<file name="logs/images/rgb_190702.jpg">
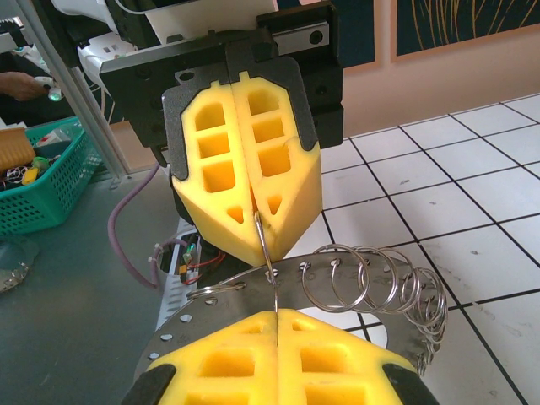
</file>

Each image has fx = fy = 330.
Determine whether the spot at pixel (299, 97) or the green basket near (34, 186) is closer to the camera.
spot at pixel (299, 97)
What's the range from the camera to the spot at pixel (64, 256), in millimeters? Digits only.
546
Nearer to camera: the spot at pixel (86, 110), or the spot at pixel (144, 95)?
spot at pixel (144, 95)
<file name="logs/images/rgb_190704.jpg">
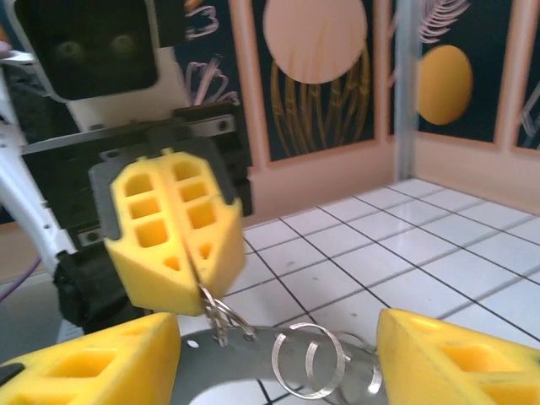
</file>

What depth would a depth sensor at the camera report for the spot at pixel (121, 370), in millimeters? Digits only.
63
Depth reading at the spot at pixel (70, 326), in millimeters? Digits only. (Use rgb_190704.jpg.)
491
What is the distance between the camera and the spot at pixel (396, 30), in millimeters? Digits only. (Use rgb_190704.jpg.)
813
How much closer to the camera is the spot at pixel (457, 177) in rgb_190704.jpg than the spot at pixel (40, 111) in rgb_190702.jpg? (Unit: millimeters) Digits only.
202
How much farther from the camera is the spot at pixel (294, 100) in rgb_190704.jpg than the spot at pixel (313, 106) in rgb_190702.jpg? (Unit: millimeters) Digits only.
608
